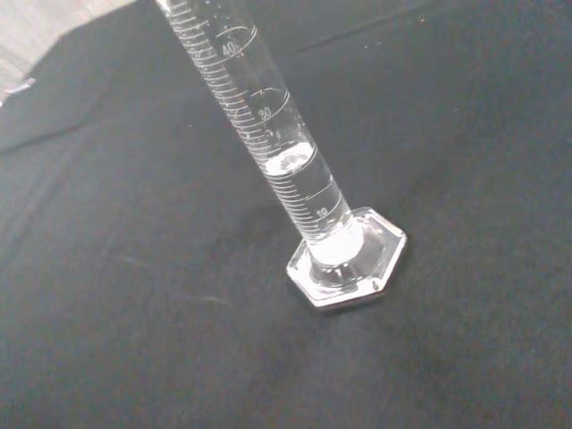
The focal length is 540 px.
<question>Can you tell how far the spot at pixel [165, 340] is from the camera? In m, please. Digits only.</question>
<answer>0.298</answer>
<question>What's the depth of the spot at pixel [52, 339] in this frame? In m, please. Digits only.</question>
<answer>0.342</answer>
<question>Based on this photo, what's the distance between the graduated cylinder at pixel [295, 183] and the spot at pixel [400, 69]? In m, please. Digits only.</question>
<answer>0.193</answer>
